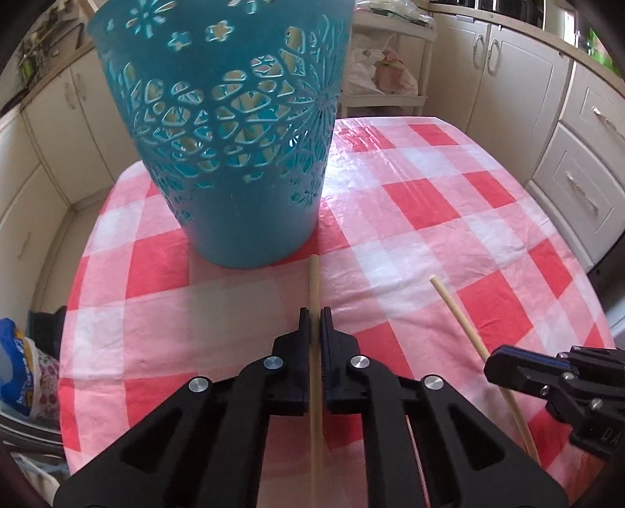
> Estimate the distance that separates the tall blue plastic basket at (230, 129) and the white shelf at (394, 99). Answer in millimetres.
825
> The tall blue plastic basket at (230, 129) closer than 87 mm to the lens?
Yes.
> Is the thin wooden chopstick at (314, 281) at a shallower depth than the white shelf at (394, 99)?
Yes.
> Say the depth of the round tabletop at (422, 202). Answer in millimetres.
189
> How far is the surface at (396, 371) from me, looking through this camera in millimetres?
111
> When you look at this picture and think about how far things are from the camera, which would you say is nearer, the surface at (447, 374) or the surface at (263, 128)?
surface at (263, 128)
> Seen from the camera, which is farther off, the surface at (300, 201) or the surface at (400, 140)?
surface at (400, 140)
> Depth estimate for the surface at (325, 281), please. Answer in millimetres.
145
